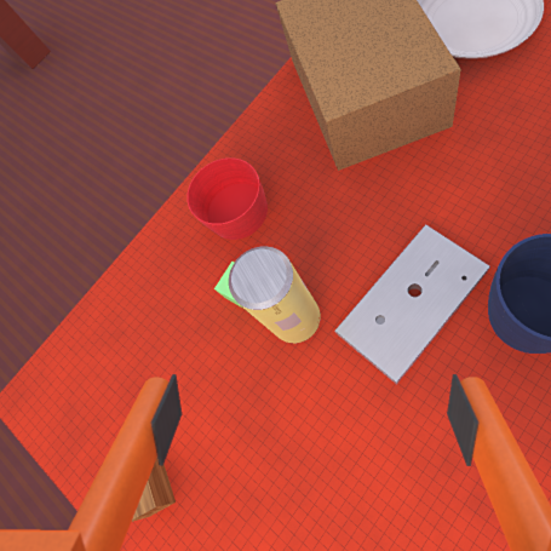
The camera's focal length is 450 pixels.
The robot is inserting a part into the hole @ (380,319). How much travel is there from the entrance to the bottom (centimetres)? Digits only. 0.9
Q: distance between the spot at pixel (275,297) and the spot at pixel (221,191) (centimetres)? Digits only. 24.6
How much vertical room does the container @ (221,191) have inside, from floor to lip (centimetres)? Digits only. 4.5
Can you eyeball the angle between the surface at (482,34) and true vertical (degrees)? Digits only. 90
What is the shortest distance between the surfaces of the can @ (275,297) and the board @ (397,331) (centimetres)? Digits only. 2.0
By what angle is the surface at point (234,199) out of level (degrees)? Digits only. 0
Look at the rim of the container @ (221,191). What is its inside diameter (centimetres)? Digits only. 8.1
